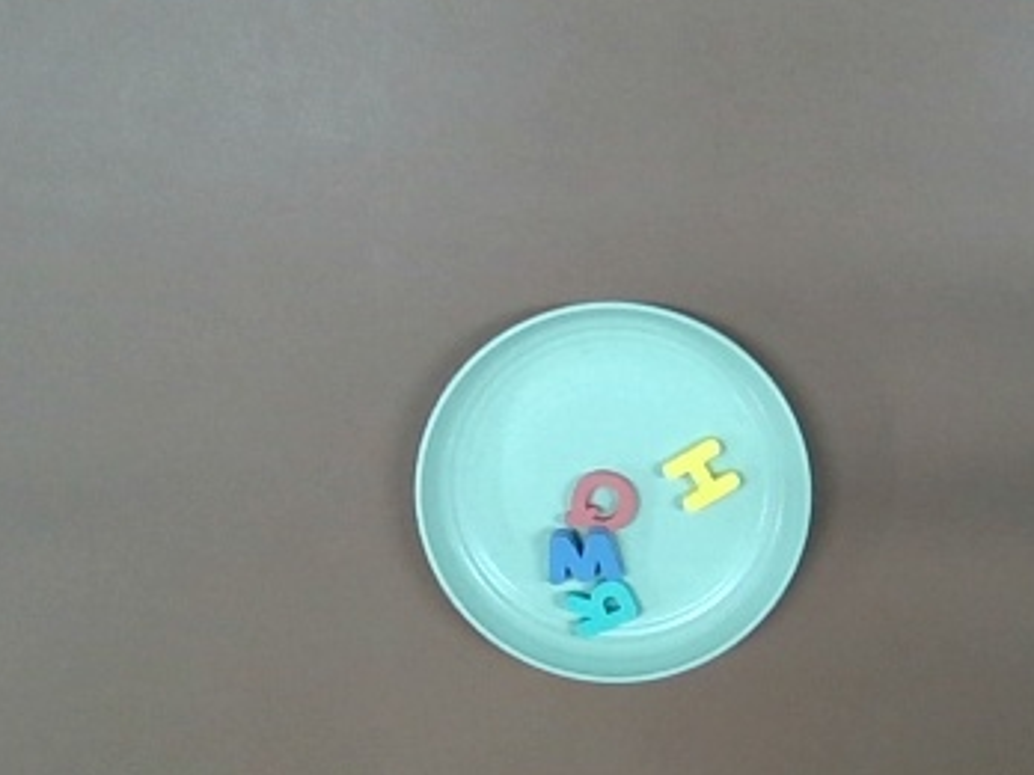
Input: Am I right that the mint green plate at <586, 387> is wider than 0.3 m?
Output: no
